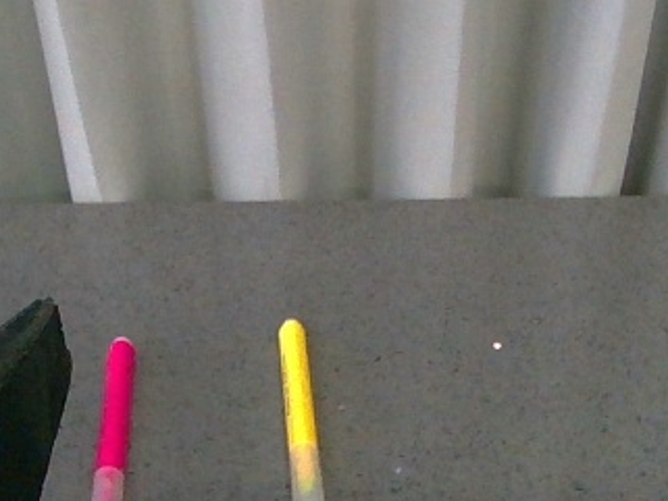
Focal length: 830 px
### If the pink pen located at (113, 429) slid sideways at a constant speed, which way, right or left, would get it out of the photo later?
right

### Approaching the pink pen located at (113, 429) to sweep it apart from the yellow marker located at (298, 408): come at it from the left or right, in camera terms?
right

